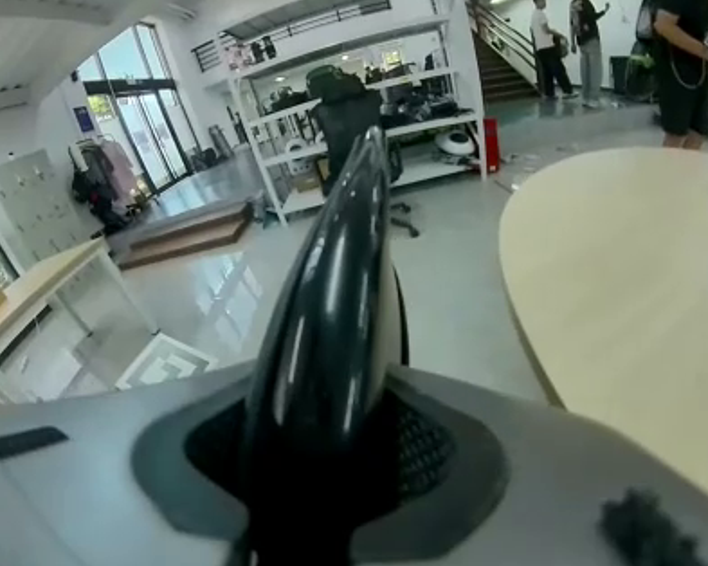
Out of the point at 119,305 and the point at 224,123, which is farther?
the point at 224,123

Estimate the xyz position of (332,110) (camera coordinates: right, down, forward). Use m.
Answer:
(-0.146, -1.265, 1.739)

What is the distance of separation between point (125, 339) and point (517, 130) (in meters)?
4.836

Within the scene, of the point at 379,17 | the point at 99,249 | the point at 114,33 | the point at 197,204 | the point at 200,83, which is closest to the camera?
the point at 99,249

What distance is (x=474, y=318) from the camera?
4.018ft

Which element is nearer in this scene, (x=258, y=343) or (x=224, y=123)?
(x=258, y=343)

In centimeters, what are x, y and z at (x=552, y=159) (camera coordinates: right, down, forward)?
(199.9, -112.6, 220.2)

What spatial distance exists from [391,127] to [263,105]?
1299mm

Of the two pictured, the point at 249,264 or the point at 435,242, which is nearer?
the point at 435,242

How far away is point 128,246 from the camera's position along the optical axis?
299.5 cm

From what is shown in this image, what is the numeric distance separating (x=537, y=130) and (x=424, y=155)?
73.65 inches

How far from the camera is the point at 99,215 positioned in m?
3.083

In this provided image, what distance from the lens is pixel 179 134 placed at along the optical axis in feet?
18.050

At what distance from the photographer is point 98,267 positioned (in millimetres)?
2871

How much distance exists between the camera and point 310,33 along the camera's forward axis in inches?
208.98

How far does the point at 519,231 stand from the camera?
41.8cm

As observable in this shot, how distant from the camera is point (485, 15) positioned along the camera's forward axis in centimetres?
379.0

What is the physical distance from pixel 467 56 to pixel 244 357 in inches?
111.27

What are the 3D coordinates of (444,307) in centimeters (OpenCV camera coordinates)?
(43.8, 12.5, 132.2)

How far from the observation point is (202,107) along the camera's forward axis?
20.108 ft

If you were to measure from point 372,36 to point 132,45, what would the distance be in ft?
21.575

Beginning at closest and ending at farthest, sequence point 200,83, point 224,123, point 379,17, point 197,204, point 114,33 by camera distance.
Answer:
point 114,33, point 197,204, point 379,17, point 200,83, point 224,123

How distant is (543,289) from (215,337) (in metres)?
1.639
